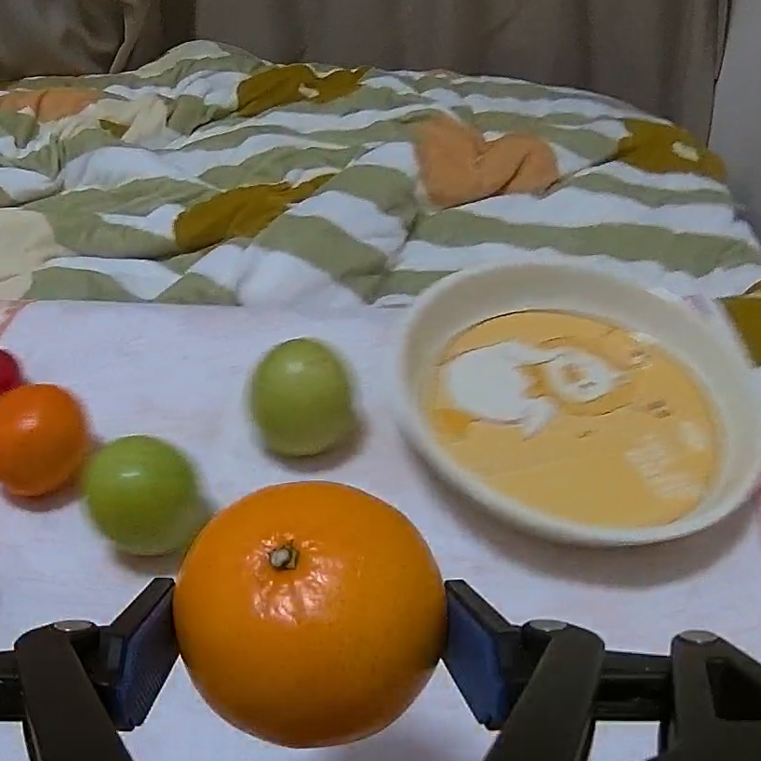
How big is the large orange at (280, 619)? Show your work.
Physical size ≈ 4.9 cm
Edge pixels: (178, 637), (442, 591)
Apparent size = √((442 − 178)² + (637 − 591)²) = 268 px
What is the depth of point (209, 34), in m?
1.305
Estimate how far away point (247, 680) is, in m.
0.112
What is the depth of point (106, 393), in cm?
37.9
